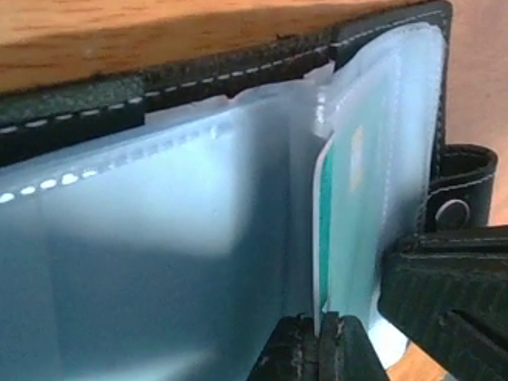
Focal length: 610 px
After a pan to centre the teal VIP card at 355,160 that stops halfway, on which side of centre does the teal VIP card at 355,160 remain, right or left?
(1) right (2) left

(1) right

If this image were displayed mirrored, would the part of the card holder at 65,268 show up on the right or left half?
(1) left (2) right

(2) right

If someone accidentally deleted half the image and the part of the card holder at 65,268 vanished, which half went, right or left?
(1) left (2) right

(1) left

